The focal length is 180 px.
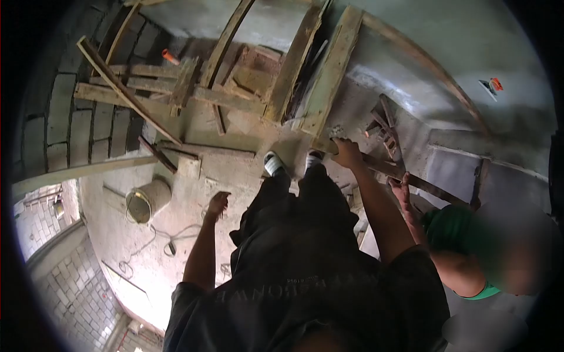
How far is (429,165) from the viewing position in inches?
50.18

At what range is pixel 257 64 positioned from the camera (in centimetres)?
111.2

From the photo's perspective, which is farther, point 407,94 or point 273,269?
point 407,94

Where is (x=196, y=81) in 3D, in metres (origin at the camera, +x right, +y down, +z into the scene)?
(-0.314, -0.326, 0.496)

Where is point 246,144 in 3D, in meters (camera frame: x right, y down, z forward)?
(-0.298, -0.234, 1.281)

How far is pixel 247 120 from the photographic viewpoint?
1.243m

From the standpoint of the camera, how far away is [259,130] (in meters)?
1.263

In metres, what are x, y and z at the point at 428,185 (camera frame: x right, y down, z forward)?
(0.632, 0.041, 0.631)

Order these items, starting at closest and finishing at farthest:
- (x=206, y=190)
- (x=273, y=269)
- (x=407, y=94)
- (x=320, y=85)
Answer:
(x=273, y=269) < (x=320, y=85) < (x=407, y=94) < (x=206, y=190)

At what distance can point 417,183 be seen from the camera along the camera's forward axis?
0.616 metres

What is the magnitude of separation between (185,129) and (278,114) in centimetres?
100.6

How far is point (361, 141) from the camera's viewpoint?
1293mm

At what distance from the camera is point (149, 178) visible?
1306mm

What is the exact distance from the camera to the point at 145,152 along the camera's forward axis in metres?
1.192

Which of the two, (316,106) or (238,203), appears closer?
(316,106)

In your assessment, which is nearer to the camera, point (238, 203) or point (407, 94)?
point (407, 94)

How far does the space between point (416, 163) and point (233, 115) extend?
5.258ft

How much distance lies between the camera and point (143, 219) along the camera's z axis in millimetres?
1043

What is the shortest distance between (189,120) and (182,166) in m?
0.375

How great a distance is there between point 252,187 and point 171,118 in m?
0.869

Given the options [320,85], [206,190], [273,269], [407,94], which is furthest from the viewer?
[206,190]

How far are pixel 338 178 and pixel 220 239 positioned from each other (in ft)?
3.708

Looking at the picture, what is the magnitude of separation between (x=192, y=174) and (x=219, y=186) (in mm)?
250
